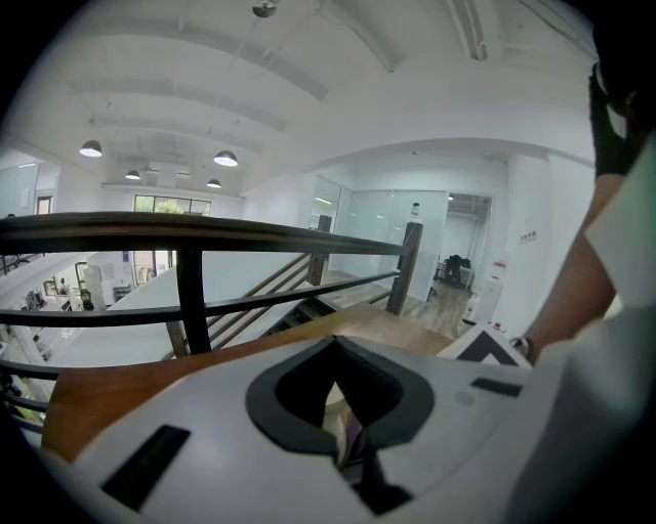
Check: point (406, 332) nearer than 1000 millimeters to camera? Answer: Yes
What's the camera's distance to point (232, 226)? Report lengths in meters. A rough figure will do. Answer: Looks like 0.32 meters.
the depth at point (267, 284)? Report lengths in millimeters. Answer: It's about 1990 millimeters away.
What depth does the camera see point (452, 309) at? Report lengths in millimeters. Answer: Around 2661 millimeters.
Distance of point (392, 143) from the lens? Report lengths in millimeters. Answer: Its depth is about 1448 millimeters.
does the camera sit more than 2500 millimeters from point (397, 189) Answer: Yes
